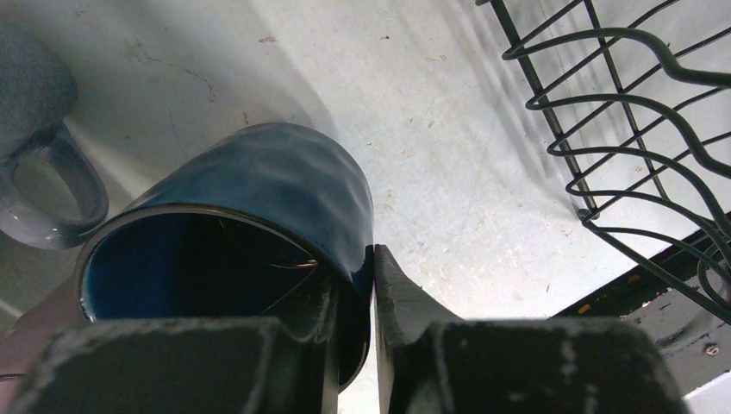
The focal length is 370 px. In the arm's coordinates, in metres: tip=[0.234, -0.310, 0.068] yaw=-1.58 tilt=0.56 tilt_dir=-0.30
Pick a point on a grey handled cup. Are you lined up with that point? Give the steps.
Grey handled cup: at (34, 103)
Where the gripper would land: (345, 206)
Error right in the picture ≈ -0.112 m
Error up in the picture ≈ 0.058 m
Picture right, in the arm's axes = (cos(yaw), sin(yaw)) = (cos(-1.58), sin(-1.58)) = (-0.009, -1.000)
Picture up, in the arm's axes = (-sin(yaw), cos(yaw)) = (1.000, -0.009)
Move = error right × picture right + error up × picture up = -0.112 × (-0.009, -1.000) + 0.058 × (1.000, -0.009) = (0.059, 0.111) m
Target = tip + move = (0.234, -0.310) + (0.059, 0.111) = (0.293, -0.199) m
Length of the move = √(0.059² + 0.111²) = 0.126 m
Lined up (within 0.02 m)? 0.126 ≥ 0.02, so no
